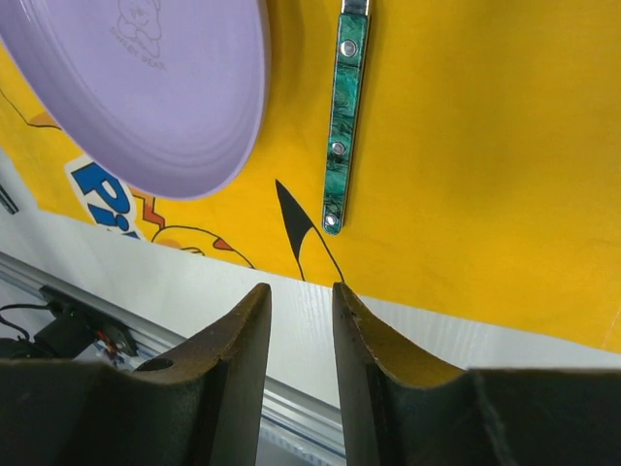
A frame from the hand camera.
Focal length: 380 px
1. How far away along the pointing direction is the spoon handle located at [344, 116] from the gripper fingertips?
0.073 meters
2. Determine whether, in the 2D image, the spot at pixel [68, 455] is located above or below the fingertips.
Below
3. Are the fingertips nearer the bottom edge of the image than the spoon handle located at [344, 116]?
Yes
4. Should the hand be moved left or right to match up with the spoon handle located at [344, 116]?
Right
